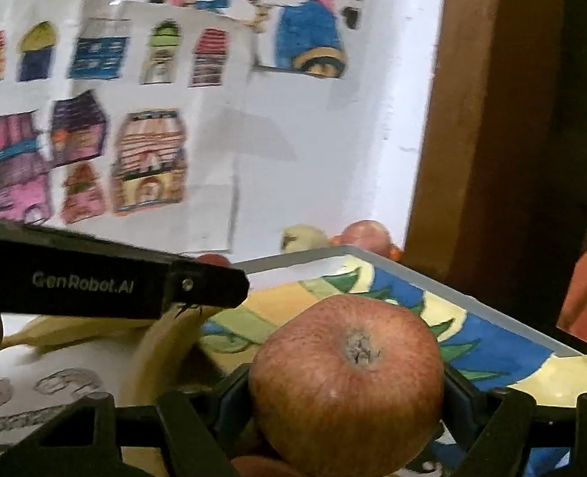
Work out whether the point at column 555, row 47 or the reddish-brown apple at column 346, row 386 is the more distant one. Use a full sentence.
In terms of distance to the camera, between the point at column 555, row 47 and the reddish-brown apple at column 346, row 386 the larger belongs to the point at column 555, row 47.
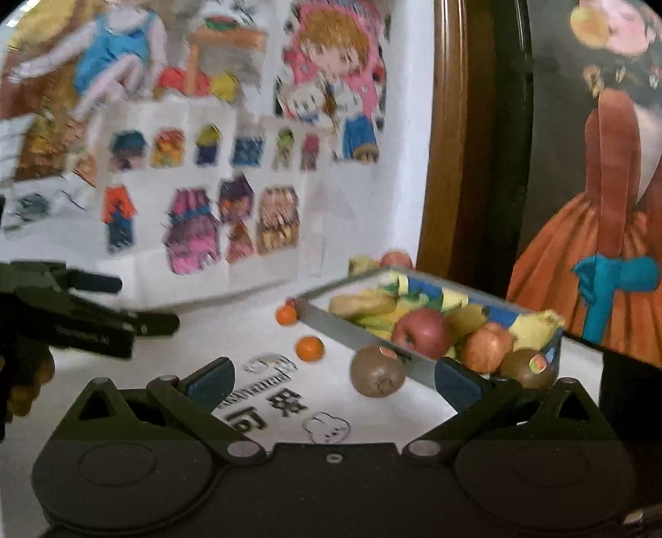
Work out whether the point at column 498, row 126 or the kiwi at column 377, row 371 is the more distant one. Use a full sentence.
In terms of distance to the camera, between the point at column 498, row 126 and the kiwi at column 377, row 371 the larger belongs to the point at column 498, row 126.
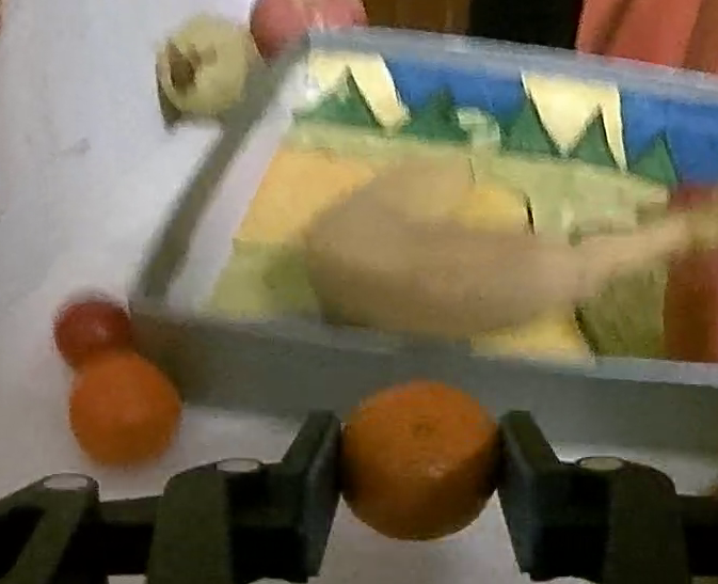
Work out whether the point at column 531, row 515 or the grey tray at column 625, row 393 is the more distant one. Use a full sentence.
In terms of distance to the camera, between the point at column 531, row 515 and the grey tray at column 625, row 393 the larger belongs to the grey tray at column 625, row 393.
